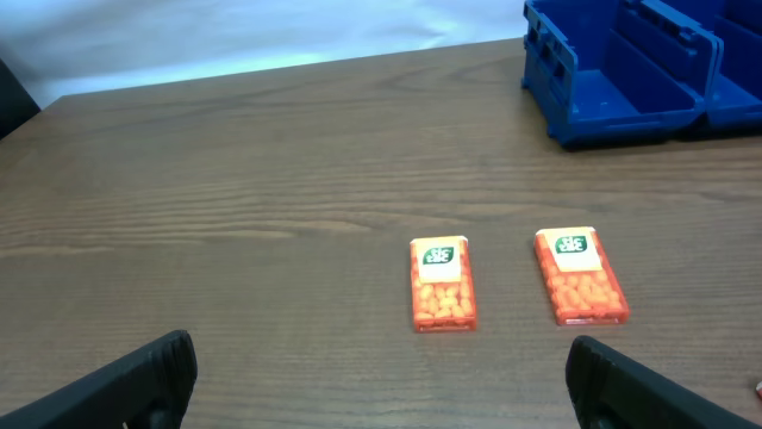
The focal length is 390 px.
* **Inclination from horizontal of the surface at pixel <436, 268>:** 3 degrees
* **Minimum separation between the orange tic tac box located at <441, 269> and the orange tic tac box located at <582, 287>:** 4.2 centimeters
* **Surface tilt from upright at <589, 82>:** 88 degrees
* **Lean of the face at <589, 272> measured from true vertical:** 87 degrees
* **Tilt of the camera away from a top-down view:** 47 degrees
